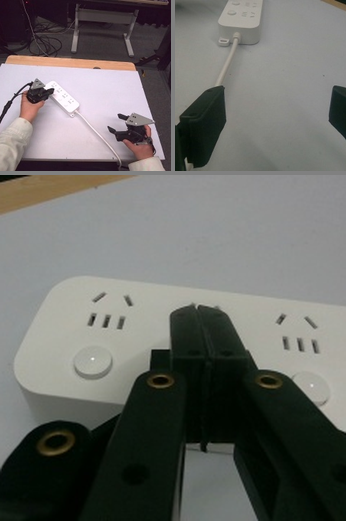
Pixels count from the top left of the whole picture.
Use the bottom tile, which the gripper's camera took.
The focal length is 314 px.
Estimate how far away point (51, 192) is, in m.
0.304
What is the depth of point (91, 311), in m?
0.140
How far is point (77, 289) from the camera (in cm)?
14.9
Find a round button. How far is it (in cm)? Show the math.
Location: (92, 361)
Endpoints: (74, 362), (111, 362)
Size in the image = 111 - 74 = 37 px
Actual size ~ 1.4 cm
Depth = focal length * actual size / size in the image = 314 * 1.4 / 37 = 11.9 cm
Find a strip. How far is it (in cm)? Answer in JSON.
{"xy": [328, 348], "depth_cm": 13.6}
